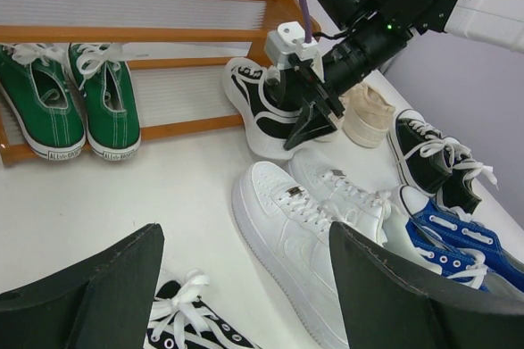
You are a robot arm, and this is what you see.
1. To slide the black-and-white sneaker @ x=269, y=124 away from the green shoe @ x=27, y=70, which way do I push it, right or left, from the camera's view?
right
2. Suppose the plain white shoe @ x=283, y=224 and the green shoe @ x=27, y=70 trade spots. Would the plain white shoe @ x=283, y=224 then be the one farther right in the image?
no
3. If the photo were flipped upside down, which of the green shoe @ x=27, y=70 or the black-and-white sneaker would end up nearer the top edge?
the black-and-white sneaker
